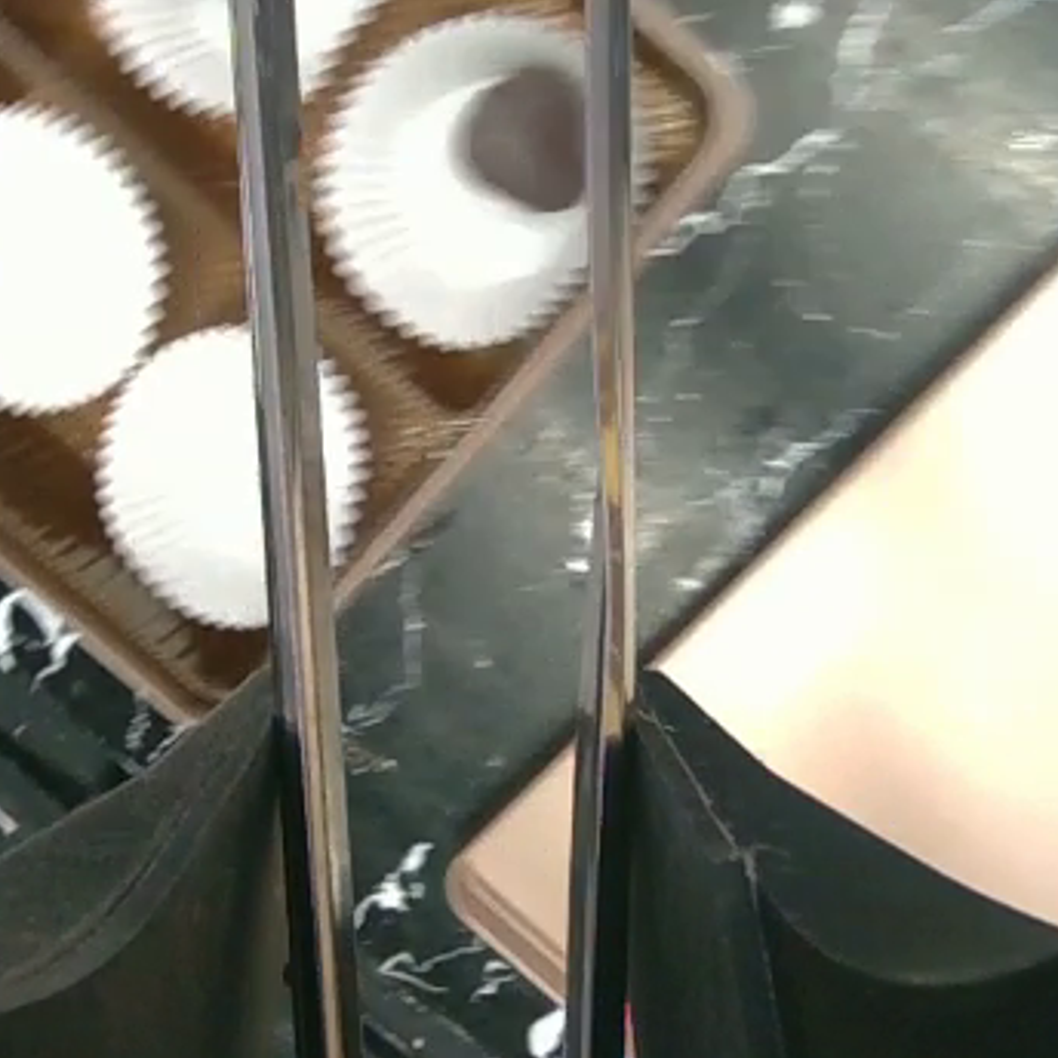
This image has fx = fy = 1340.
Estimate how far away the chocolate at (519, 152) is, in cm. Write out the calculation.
True span ≈ 3.1 cm
Endpoints: (519, 69), (519, 204)
Span in the image = 204 - 69 = 135 px
Depth = focal length * true span / span in the image = 1340 * 3.1 / 135 = 30.8 cm
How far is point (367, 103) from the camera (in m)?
0.314
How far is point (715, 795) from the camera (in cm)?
10.3
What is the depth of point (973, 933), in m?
0.075
